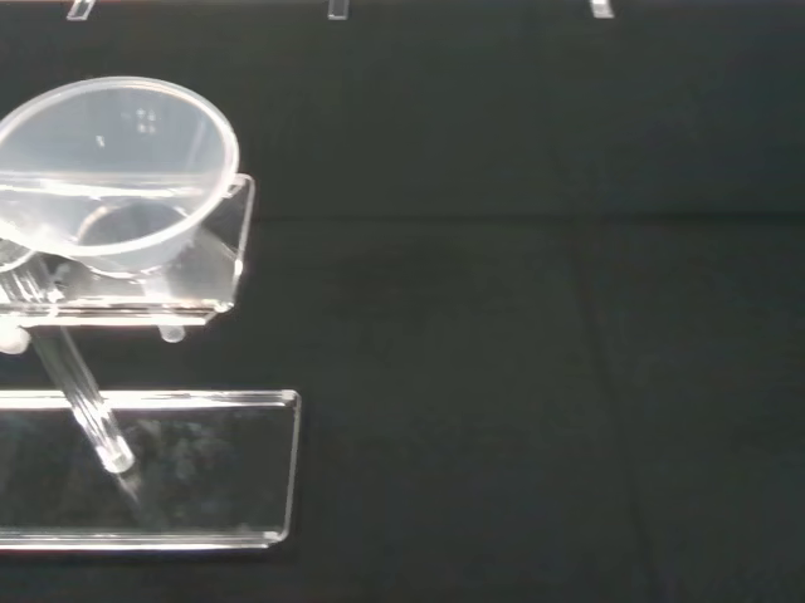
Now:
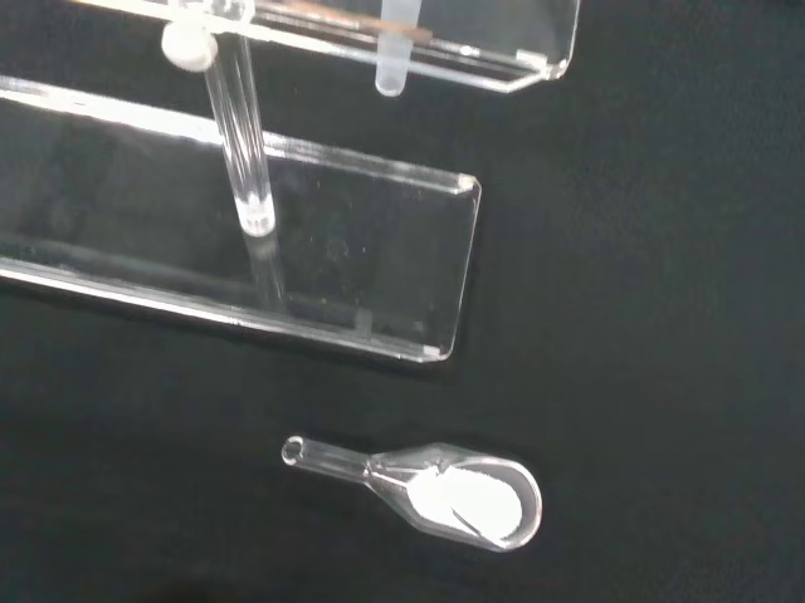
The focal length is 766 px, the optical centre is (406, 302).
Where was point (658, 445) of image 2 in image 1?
[464, 572]
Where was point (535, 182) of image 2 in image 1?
[343, 385]
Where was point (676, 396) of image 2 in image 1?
[474, 528]
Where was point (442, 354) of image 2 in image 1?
[279, 536]
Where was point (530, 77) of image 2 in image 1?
[211, 313]
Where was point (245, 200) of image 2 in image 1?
[100, 444]
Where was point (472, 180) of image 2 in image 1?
[292, 392]
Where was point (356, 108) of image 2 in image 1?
[196, 359]
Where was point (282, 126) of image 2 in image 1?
[137, 384]
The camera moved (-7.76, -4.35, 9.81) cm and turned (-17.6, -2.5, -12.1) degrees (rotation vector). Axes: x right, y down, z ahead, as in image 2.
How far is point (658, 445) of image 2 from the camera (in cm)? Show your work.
Same point in image 1: (464, 572)
Lens distortion: small
Corrected for the turn = (464, 572) rotated by (17.6, 2.5, 12.1) degrees = (463, 337)
Disparity in x = 463 - 658 = -195 px
Pixels from centre = 463 - 406 = 57 px
Depth = (focal length · move right - pixels from centre · move ahead) / disparity = (766 · (-7.76) - 57 · 9.81) / (-195) = (-5944.16 - 559.17) / (-195) = -6503.33 / (-195) = 33.4 cm
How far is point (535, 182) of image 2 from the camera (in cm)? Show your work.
Same point in image 1: (343, 385)
Lens distortion: small
Corrected for the turn = (343, 385) rotated by (17.6, 2.5, 12.1) degrees = (385, 137)
Disparity in x = 385 - 535 = -150 px
Pixels from centre = 385 - 406 = -21 px
Depth = (focal length · move right - pixels from centre · move ahead) / disparity = (766 · (-7.76) - (-21) · 9.81) / (-150) = (-5944.16 - (-206.01)) / (-150) = -5738.15 / (-150) = 38.3 cm
